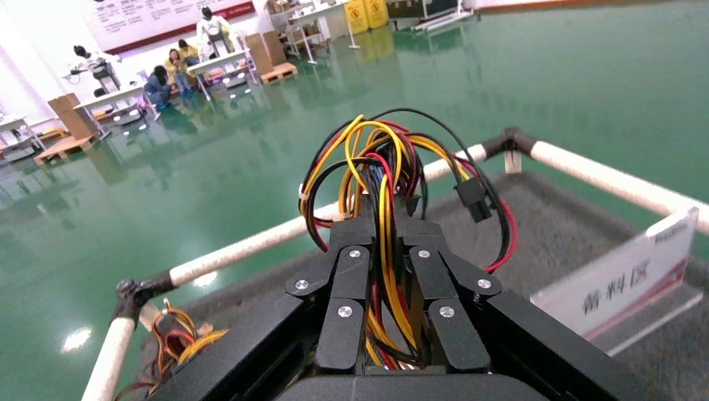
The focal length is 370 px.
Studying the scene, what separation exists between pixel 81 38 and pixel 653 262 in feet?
31.25

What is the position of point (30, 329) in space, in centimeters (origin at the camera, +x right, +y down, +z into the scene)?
(-194.8, 74.7, 215.6)

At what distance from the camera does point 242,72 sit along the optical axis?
26.817 ft

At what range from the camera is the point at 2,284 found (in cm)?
273.9

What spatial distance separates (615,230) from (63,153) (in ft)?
26.03

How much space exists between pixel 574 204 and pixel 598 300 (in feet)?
0.81

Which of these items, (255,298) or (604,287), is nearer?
(604,287)

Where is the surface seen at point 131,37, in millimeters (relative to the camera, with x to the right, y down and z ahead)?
(-4816, -3577, 7711)

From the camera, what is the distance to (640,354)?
0.35m

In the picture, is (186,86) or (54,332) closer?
(54,332)

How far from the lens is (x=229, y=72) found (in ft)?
26.38

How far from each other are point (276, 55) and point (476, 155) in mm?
8518

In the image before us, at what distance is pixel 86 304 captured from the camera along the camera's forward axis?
89.06 inches

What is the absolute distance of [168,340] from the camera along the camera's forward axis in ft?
1.51

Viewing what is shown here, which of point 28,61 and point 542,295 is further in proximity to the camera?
point 28,61

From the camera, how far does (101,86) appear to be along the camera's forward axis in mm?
7046

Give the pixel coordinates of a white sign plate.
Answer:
(635, 275)

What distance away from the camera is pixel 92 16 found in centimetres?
726.3
